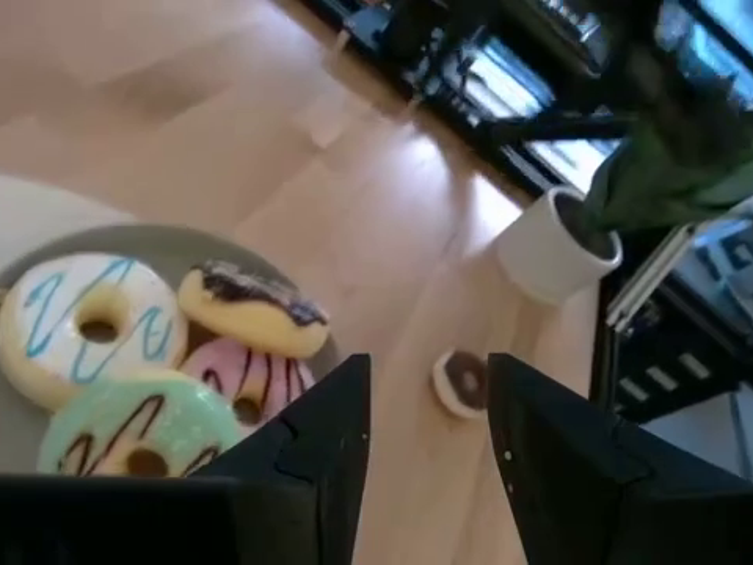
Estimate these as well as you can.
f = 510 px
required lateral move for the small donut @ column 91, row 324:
Left
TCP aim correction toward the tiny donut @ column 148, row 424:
Left: 9.7 cm; down: 6.5 cm
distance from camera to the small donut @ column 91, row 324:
24.8 cm
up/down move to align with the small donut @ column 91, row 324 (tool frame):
Down: 4.7 cm
